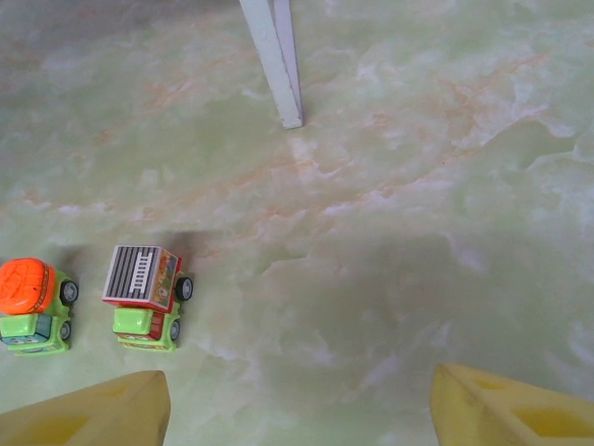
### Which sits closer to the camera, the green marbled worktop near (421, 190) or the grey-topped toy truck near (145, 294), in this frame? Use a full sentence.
From the camera's viewpoint, the closer of the green marbled worktop near (421, 190) and the grey-topped toy truck near (145, 294) is the grey-topped toy truck.

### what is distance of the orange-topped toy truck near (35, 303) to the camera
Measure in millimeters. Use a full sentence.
The range from the camera to the orange-topped toy truck near (35, 303) is 201 mm.

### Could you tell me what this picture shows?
Two small toy trucks sit on a green marbled surface, with a white post-like piece at the top and yellow gripper fingers at the bottom corners.

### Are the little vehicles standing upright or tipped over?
Standing upright

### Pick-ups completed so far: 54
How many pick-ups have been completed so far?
54 pick-ups

